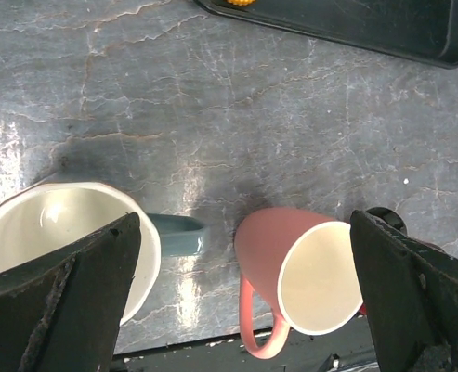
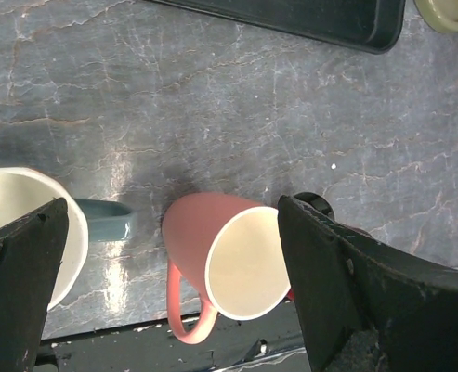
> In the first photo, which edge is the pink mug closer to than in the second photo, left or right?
right
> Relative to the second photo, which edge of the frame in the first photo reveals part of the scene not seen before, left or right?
left
